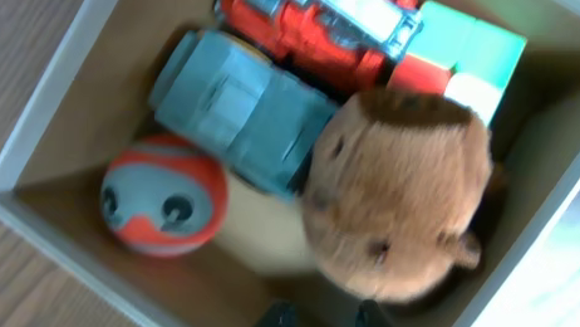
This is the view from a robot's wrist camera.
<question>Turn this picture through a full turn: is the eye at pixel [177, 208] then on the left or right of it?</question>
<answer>left</answer>
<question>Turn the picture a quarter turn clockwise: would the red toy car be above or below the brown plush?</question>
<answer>above</answer>
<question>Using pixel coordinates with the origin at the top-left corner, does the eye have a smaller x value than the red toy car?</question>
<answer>yes</answer>
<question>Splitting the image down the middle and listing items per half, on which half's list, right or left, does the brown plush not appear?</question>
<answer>left</answer>
